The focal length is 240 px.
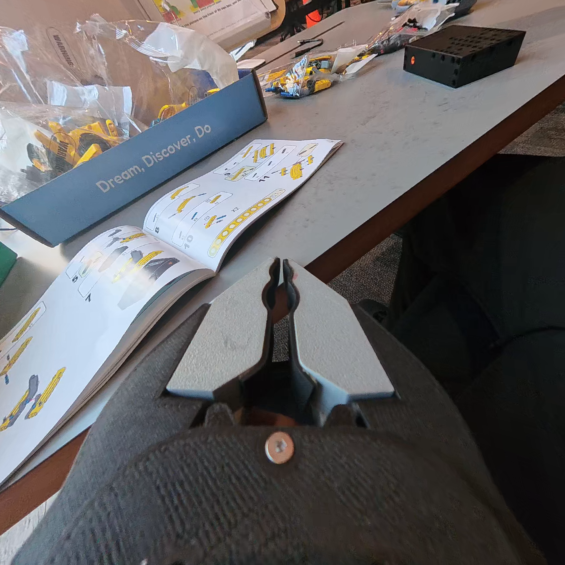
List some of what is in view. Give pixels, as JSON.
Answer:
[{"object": "open booklet", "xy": [171, 244]}]

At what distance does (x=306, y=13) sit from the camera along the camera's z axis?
5.456ft

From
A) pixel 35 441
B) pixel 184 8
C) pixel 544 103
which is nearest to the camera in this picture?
pixel 35 441

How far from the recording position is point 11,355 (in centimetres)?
17.7

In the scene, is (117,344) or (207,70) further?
(207,70)

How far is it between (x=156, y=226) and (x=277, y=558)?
245mm

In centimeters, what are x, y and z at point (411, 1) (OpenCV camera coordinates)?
(26.6, -57.8, 48.8)

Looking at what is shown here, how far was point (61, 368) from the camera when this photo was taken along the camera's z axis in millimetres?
150

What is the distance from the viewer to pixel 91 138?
27.7 centimetres

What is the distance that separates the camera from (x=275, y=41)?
272.9 cm

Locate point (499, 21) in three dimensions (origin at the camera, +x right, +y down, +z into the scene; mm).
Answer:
(284, -343, 311)

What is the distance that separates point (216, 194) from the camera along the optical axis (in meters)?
0.23

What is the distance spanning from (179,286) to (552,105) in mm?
356

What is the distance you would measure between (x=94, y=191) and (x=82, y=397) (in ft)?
0.77

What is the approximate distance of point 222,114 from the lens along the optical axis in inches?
11.80

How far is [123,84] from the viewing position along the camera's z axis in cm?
32.5

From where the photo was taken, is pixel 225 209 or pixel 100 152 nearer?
pixel 225 209

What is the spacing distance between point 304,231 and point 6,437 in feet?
0.72
